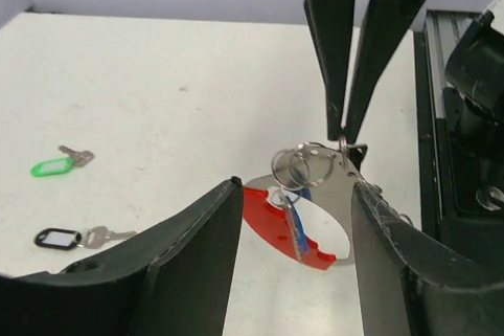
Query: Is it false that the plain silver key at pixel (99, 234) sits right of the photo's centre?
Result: yes
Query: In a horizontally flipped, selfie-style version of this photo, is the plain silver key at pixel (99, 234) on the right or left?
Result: right
